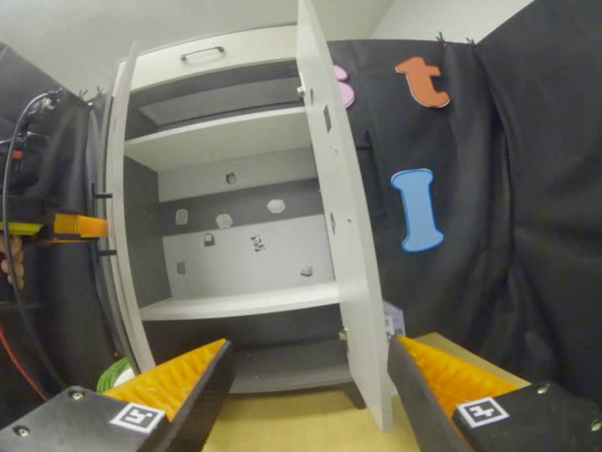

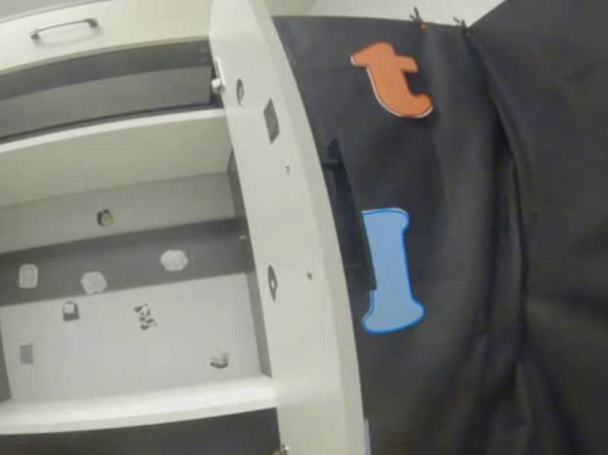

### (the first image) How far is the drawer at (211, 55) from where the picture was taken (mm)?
It's roughly 521 mm from the lens.

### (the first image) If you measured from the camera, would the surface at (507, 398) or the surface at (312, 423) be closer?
Closer: the surface at (507, 398)

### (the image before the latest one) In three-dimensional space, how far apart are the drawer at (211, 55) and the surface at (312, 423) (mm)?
Close to 951 mm.

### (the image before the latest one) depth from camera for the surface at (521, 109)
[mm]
It's roughly 771 mm from the lens.

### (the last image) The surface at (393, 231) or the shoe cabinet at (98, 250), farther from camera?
That would be the surface at (393, 231).

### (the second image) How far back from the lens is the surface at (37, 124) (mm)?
Roughly 703 mm from the viewpoint.

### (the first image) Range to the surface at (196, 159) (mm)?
The surface at (196, 159) sits about 778 mm away.

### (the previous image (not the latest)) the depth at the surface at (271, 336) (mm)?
Maybe 842 mm.

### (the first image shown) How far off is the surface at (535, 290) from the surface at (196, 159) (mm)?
Just about 1274 mm.

